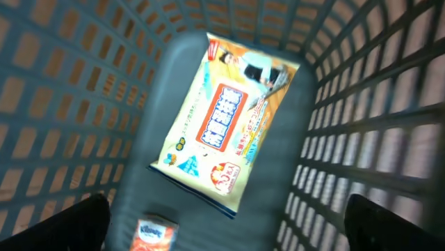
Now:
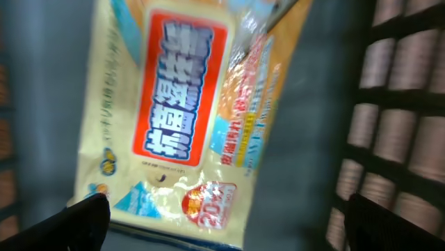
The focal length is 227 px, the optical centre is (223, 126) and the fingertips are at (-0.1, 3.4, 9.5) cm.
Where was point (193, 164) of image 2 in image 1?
[221, 150]
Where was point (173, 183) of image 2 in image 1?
[210, 158]
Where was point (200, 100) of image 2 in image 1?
[231, 121]
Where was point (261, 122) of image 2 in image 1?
[257, 138]
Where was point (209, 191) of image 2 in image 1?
[226, 167]
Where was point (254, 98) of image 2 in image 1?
[255, 125]
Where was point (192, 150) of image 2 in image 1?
[222, 144]
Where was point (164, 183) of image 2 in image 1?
[206, 157]
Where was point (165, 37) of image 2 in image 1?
[222, 93]
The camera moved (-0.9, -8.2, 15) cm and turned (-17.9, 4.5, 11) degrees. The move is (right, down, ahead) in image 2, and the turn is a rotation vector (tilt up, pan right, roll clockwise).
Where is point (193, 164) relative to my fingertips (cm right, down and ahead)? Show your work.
Match in image 1: (221, 150)
Lens distortion: small
Without the rotation = (221, 150) rotated by (17.9, -4.5, -11) degrees = (201, 80)
Shift in y = 80 - 164 = -84 px
Pixels from centre = 80 - 126 = -46 px
Depth = (focal length · move down - pixels from centre · move ahead) / shift = (227 · (-8.2) - (-46) · 15) / (-84) = (-1861.4 - (-690)) / (-84) = -1171.4 / (-84) = 13.9 cm
Right of the camera = (x - centre x) · depth / focal length = (193 - 223) · 13.9 / 227 = -1.8 cm
Down from the camera = (y - centre y) · depth / focal length = (164 - 126) · 13.9 / 227 = 2.3 cm
From the fingertips = (right, down, depth) - fingertips = (-1.8, 2.3, 13.9) - (-0.1, 3.4, 9.5) = (-1.7, -1.1, 4.4) cm
Would closing now pinch that exact spot? no
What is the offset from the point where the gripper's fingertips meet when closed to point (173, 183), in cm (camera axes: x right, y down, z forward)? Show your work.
Match in image 1: (210, 158)
Lens distortion: small
Without the rotation = (210, 158) rotated by (17.9, -4.5, -11) degrees = (191, 91)
Shift in y = 91 - 183 = -92 px
Pixels from centre = 91 - 126 = -35 px
Depth = (focal length · move down - pixels from centre · move ahead) / shift = (227 · (-8.2) - (-35) · 15) / (-92) = (-1861.4 - (-525)) / (-92) = -1336.4 / (-92) = 14.5 cm
Right of the camera = (x - centre x) · depth / focal length = (173 - 223) · 14.5 / 227 = -3.2 cm
Down from the camera = (y - centre y) · depth / focal length = (183 - 126) · 14.5 / 227 = 3.6 cm
From the fingertips = (right, down, depth) - fingertips = (-3.2, 3.6, 14.5) - (-0.1, 3.4, 9.5) = (-3.1, 0.2, 5.0) cm
Would closing now pinch that exact spot? no
